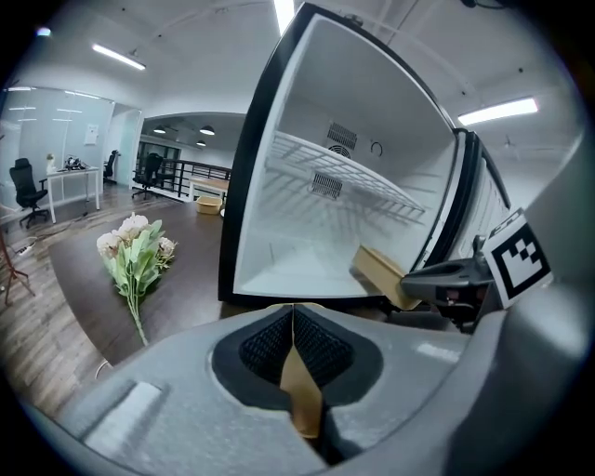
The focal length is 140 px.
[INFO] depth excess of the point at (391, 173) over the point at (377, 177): 16.0 centimeters
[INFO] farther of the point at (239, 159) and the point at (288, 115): the point at (288, 115)
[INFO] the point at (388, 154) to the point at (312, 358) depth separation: 28.3 centimeters
